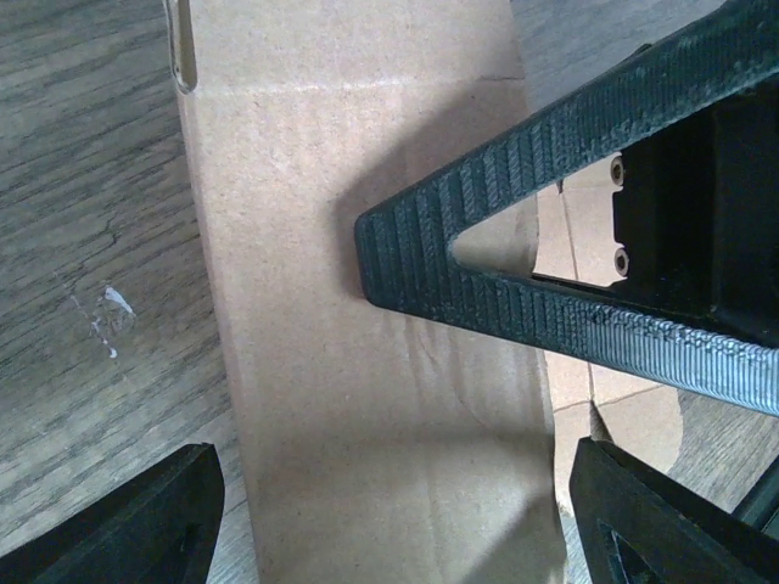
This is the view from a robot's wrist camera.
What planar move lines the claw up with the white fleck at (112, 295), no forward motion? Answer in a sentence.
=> Depth aside, aligning with the white fleck at (112, 295) needs a move of 0.094 m to the left and 0.006 m up.
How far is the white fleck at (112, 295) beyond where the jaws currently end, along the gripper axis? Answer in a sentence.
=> The approach-axis offset between the TCP and the white fleck at (112, 295) is 0.071 m.
